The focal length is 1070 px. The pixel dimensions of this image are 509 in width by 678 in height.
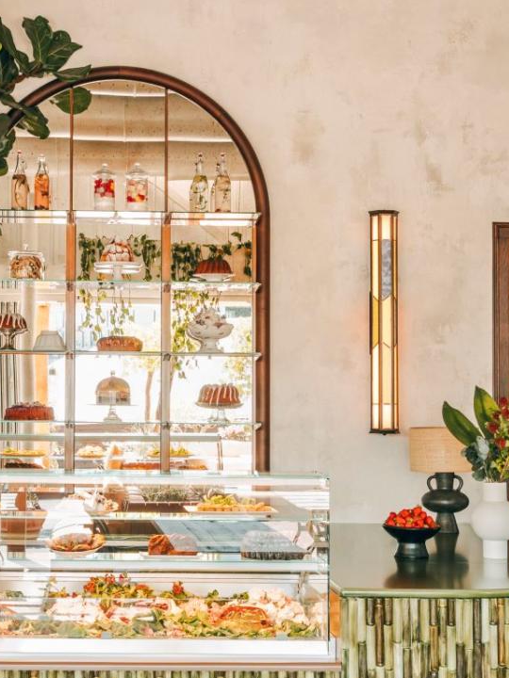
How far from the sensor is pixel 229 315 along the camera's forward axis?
5496 millimetres

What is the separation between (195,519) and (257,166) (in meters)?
2.41

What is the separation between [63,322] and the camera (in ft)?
17.7

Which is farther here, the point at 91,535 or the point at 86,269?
the point at 86,269

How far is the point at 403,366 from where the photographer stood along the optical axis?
5564 mm

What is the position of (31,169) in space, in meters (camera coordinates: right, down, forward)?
(-1.14, -0.87, 5.42)

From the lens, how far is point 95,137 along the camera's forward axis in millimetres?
5449

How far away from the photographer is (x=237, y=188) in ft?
18.1

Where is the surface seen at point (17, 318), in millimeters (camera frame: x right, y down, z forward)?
(-1204, -103, 5370)

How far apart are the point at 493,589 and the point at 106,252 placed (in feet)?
8.66

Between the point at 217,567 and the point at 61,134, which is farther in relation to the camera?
the point at 61,134

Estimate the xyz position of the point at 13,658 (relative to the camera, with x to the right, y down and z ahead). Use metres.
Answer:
(-0.81, 1.08, 3.56)

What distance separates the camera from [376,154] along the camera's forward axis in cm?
556

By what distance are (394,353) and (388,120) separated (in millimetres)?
1216

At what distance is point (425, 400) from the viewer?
557cm

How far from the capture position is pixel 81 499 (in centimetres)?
355

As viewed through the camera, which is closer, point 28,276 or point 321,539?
point 321,539

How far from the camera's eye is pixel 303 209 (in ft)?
18.2

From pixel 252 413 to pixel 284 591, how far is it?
1.81m

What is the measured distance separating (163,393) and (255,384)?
48 cm

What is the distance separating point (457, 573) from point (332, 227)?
214 cm
